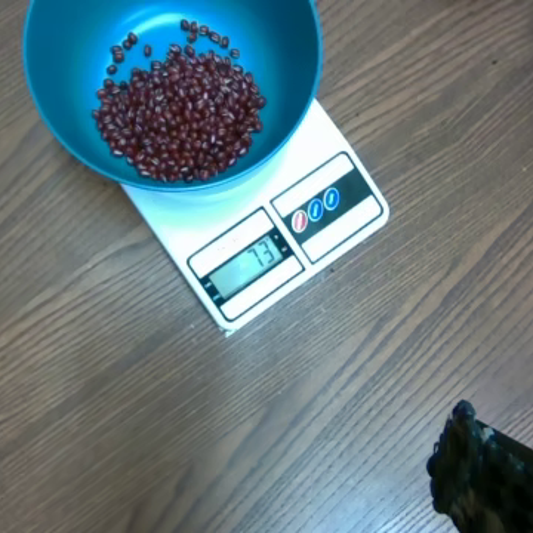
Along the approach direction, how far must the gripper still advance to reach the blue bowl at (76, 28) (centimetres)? ~27.0 cm
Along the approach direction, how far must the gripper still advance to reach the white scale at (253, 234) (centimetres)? ~24.9 cm
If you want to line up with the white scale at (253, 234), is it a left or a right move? right
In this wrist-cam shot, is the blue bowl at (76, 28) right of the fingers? no
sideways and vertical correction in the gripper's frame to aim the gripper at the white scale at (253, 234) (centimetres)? right: 2.5 cm, down: 5.8 cm
